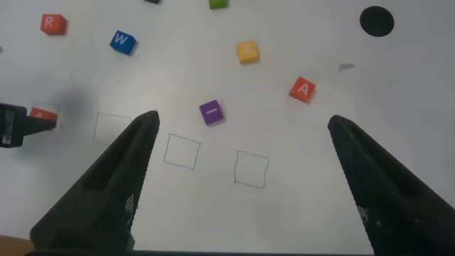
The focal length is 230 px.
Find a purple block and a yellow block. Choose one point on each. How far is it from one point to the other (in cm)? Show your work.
Purple block: at (210, 109), depth ≈ 35.7 cm
Yellow block: at (247, 50), depth ≈ 37.3 cm
Offset in the image plane ≈ 11.4 cm
Depth offset = 37.3 - 35.7 = 1.6 cm
Straight-line distance = sqrt(offset in the image plane^2 + depth offset^2) = sqrt(11.4^2 + 1.6^2) = 11.5 cm
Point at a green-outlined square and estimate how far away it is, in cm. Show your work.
Position in the image: (182, 148)
Edges: (166, 147), (197, 156)
Span in the image = sqrt((197 - 166)^2 + (156 - 147)^2) = 32 px
Actual span ≈ 5.1 cm
Distance from the camera = focal length * actual span / span in the image = 230 * 5.1 / 32 = 36.7 cm
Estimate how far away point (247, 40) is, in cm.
39.3
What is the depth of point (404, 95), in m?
0.376
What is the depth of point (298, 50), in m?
0.390
